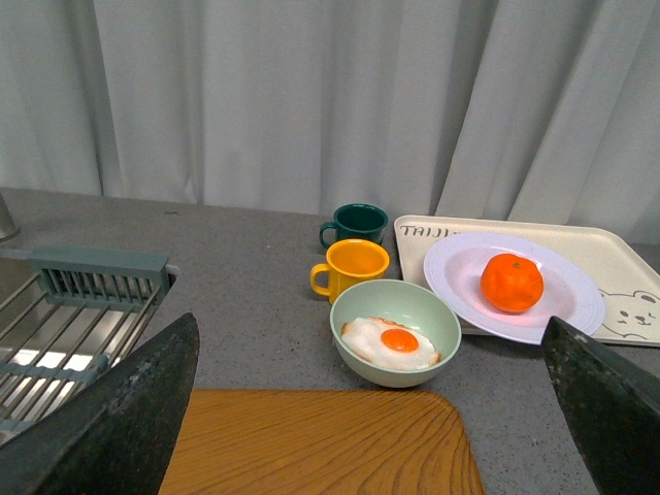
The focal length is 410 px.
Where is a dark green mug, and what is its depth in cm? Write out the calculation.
Location: (358, 221)
Opposite edges: (321, 227), (387, 222)
Size in pixels = √((387 - 321)² + (227 - 222)²) = 66 px
Actual size ≈ 9.3 cm
Distance from the camera = focal length · actual size / size in pixels = 410 · 9.3 / 66 = 57.8 cm
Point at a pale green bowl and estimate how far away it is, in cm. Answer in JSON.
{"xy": [399, 301], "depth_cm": 47.4}
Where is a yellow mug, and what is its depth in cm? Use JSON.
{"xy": [356, 260], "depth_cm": 52.3}
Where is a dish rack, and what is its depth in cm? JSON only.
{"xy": [78, 315], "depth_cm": 58.1}
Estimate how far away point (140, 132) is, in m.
0.659
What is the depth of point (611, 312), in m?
0.537
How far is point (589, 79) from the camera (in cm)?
55.1
